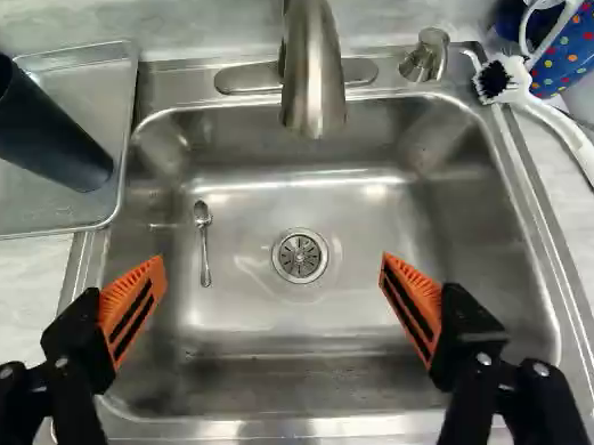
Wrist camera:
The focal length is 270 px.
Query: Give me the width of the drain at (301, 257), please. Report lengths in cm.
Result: My estimate is 10.8 centimetres.
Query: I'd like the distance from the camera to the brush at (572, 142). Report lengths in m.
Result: I'd estimate 0.376 metres.
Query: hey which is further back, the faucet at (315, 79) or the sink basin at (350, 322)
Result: My answer is the sink basin.
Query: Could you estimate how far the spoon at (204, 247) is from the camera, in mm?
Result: I'd estimate 557 millimetres.
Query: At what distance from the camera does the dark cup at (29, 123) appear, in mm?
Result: Close to 258 millimetres.
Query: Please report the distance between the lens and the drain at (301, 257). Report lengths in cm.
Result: Estimated at 54.2 centimetres.
